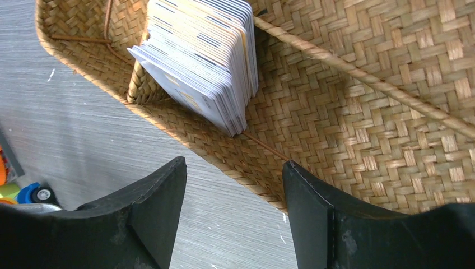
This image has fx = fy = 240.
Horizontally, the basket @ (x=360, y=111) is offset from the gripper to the right.
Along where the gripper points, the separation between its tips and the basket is 34 mm.
